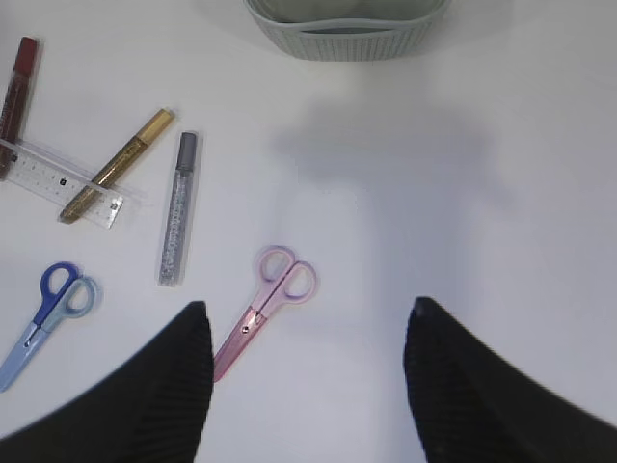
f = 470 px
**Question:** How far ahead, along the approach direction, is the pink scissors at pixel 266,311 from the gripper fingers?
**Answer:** 21.9 cm

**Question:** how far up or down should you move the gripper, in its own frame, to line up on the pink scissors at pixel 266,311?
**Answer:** 15.9 cm down

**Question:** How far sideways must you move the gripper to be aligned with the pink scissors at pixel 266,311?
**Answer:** 2.8 cm left

